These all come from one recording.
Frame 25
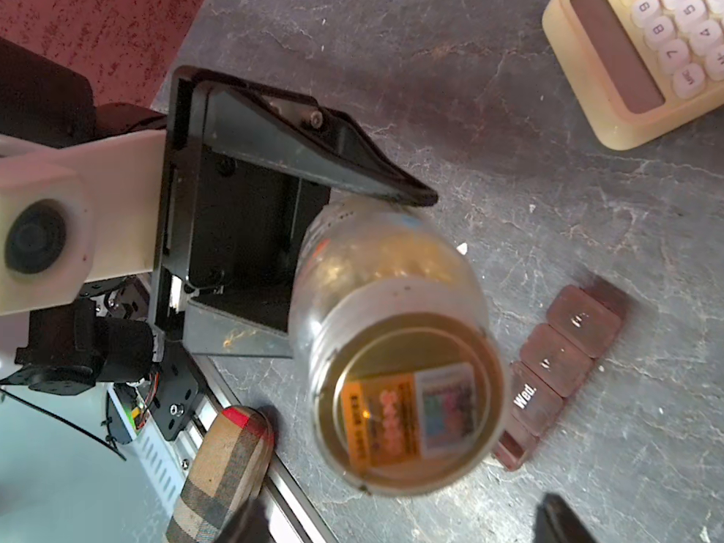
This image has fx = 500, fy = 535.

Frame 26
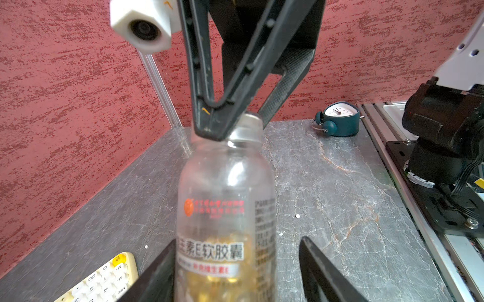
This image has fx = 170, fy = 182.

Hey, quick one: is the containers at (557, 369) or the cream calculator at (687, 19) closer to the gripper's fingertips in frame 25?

containers

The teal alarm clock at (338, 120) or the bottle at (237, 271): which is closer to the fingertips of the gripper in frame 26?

bottle

